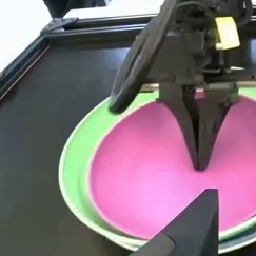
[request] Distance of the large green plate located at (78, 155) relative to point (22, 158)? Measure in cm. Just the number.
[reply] 12.9
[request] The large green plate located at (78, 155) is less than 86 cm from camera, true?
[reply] Yes
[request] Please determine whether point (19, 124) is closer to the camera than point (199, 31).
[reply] No
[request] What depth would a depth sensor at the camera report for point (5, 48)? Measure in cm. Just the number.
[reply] 305.1
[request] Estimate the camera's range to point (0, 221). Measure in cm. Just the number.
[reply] 38.6
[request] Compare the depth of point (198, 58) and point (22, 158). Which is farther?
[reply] point (22, 158)
